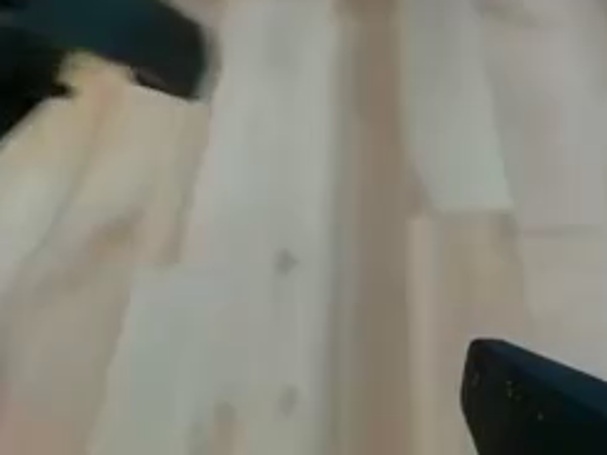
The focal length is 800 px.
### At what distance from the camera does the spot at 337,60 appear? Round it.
The depth of the spot at 337,60 is 50 cm.

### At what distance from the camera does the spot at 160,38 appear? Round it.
The depth of the spot at 160,38 is 21 cm.

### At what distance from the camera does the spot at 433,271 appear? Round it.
The depth of the spot at 433,271 is 37 cm.

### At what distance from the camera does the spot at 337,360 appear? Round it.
The depth of the spot at 337,360 is 34 cm.

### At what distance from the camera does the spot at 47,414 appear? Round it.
The depth of the spot at 47,414 is 33 cm.

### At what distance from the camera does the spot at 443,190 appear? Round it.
The depth of the spot at 443,190 is 41 cm.

